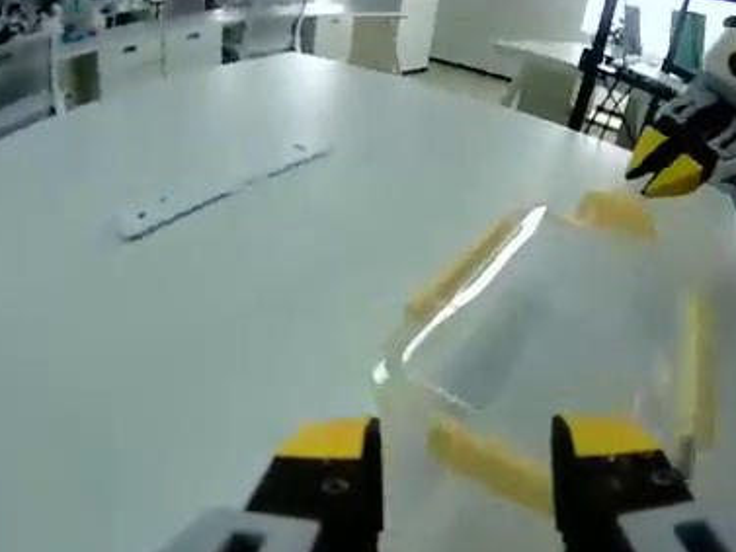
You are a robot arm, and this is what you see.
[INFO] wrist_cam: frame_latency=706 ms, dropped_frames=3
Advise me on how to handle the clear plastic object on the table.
Grip it gently by an edge so the plastic doesn't bend or crack.
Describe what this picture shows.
A gripper with yellow-tipped black fingers reaches over a white table holding a clear plastic container with yellowish edges and a thin white strip, with another yellow-tipped gripper at the right and furniture in the background.
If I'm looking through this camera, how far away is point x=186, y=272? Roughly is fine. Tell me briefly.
It's 33 cm away.
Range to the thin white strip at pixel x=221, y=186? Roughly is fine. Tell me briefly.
About 44 cm from the camera.
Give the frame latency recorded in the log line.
706 ms
